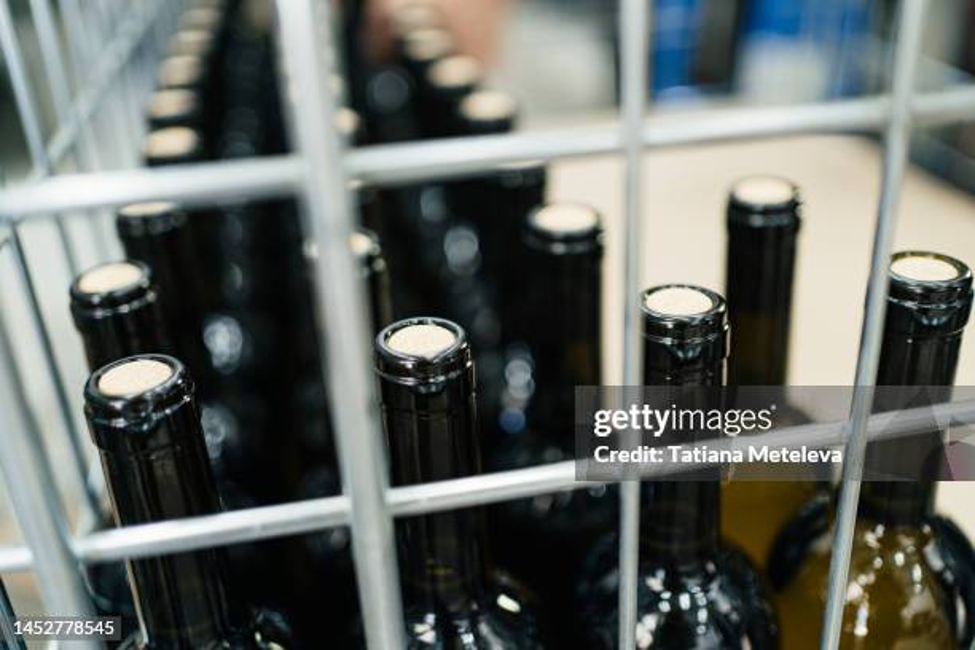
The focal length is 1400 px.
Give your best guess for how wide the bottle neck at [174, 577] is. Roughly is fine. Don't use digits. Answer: three centimetres
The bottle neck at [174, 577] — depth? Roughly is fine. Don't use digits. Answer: forty-one centimetres
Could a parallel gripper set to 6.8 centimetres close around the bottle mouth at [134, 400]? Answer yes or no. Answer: yes
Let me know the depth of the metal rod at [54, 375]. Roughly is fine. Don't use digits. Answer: forty-four centimetres
